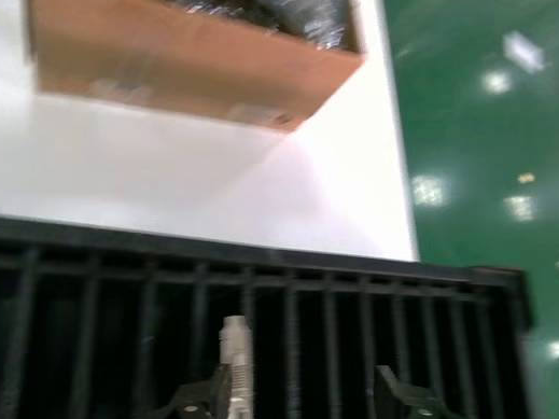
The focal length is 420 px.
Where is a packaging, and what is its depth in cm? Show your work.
Pixel: (110, 38)
Opposite edges: (28, 12), (360, 65)
Size in the image = √((360 − 28)² + (65 − 12)²) = 336 px
Real size ≈ 30.2 cm
Distance from the camera = focal length × real size / size in the image = 420 × 30.2 / 336 = 37.8 cm
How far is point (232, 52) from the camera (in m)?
0.40
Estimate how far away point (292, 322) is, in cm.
35.4
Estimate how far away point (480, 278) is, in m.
0.43
